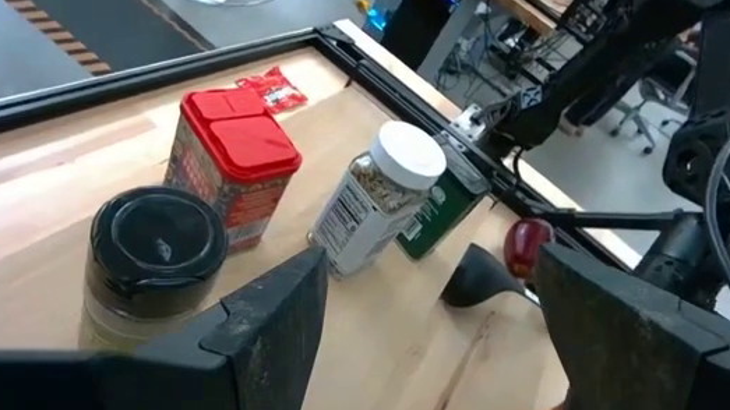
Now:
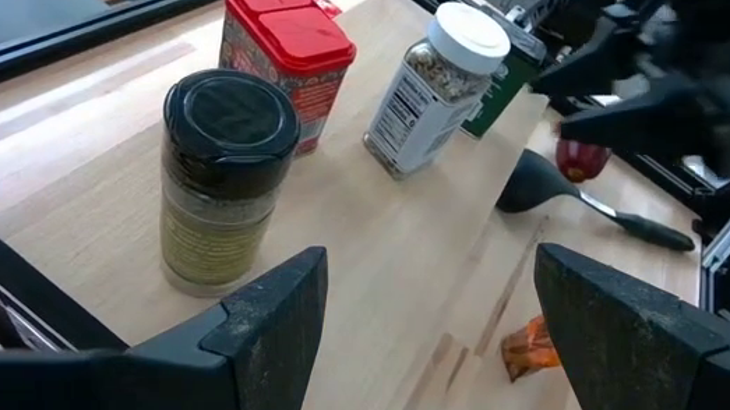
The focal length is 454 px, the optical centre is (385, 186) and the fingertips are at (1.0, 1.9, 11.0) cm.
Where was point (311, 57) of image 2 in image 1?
[256, 167]
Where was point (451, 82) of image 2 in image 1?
[390, 195]
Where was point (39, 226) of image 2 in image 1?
out of view
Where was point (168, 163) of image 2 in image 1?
[89, 278]
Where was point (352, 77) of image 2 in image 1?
[301, 174]
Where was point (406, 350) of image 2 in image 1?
out of view
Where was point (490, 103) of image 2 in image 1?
[427, 228]
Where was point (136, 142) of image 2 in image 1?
[74, 230]
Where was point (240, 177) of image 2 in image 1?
[160, 297]
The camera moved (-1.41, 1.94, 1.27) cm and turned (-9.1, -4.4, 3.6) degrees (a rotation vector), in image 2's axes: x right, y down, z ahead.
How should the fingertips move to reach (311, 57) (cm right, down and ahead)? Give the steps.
In image 1: (256, 167)
Lens distortion: small
Corrected for the turn = (256, 167) rotated by (9.1, 4.4, -3.6) degrees = (288, 102)
Disparity in y = 102 − 57 = 45 px
Pixels from centre = 102 − 186 = -84 px
Depth = (focal length × move down − pixels from centre × move ahead) / disparity = (454 × 1.94 − (-84) × 1.27) / 45 = (880.76 − (-106.68)) / 45 = 987.44 / 45 = 21.9 cm
Right of the camera = (x − centre x) × depth / focal length = (311 − 385) × 21.9 / 454 = -3.6 cm
Down from the camera = (y − centre y) × depth / focal length = (57 − 186) × 21.9 / 454 = -6.2 cm
Offset = (right, down, depth) − fingertips = (-3.6, -6.2, 21.9) − (1.0, 1.9, 11.0) = (-4.6, -8.1, 10.9) cm
Between the fingers? no
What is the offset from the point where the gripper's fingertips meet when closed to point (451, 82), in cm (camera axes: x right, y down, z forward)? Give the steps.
In image 1: (390, 195)
Lens distortion: small
Corrected for the turn = (390, 195) rotated by (9.1, 4.4, -3.6) degrees = (424, 121)
Disparity in y = 121 − 82 = 39 px
Pixels from centre = 121 − 186 = -65 px
Depth = (focal length × move down − pixels from centre × move ahead) / disparity = (454 × 1.94 − (-65) × 1.27) / 39 = (880.76 − (-82.55)) / 39 = 963.31 / 39 = 24.7 cm
Right of the camera = (x − centre x) × depth / focal length = (451 − 385) × 24.7 / 454 = 3.6 cm
Down from the camera = (y − centre y) × depth / focal length = (82 − 186) × 24.7 / 454 = -5.7 cm
Offset = (right, down, depth) − fingertips = (3.6, -5.7, 24.7) − (1.0, 1.9, 11.0) = (2.6, -7.6, 13.7) cm
Between the fingers? no
